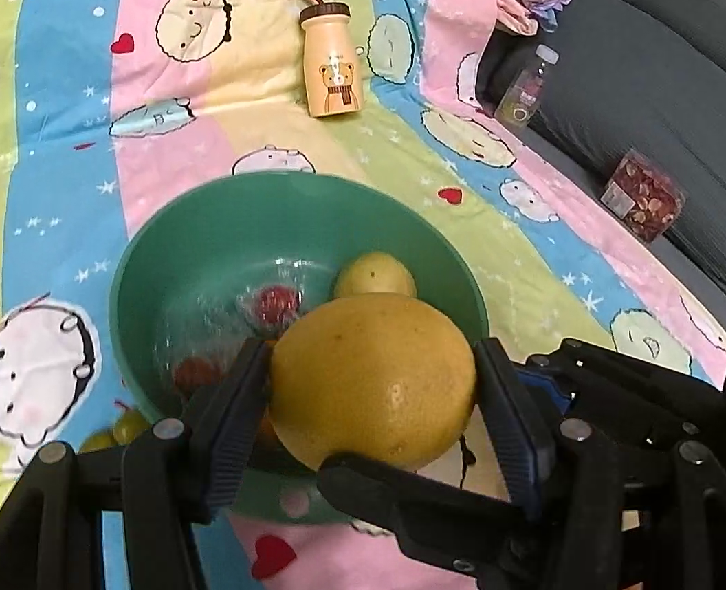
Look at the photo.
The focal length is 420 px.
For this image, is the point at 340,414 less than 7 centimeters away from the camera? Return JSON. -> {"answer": false}
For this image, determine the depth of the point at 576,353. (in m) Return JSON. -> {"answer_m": 0.152}
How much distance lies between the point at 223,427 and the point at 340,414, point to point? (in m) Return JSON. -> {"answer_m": 0.028}
